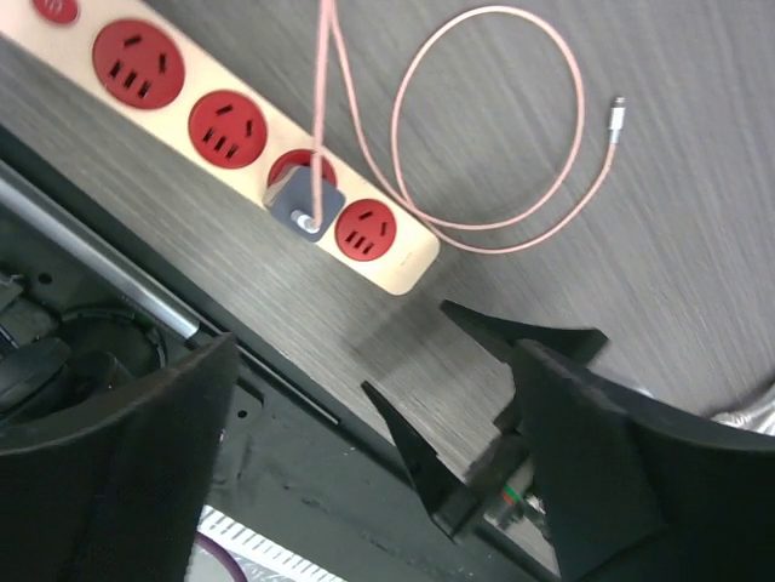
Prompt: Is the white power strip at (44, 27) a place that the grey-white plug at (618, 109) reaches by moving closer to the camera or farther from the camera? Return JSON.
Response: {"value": "closer"}

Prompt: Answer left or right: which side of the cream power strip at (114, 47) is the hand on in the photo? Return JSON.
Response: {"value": "right"}

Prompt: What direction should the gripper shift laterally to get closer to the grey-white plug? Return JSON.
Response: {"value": "right"}

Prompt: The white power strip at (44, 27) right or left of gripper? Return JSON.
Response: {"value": "left"}

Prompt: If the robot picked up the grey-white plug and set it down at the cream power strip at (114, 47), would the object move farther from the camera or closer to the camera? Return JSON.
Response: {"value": "closer"}

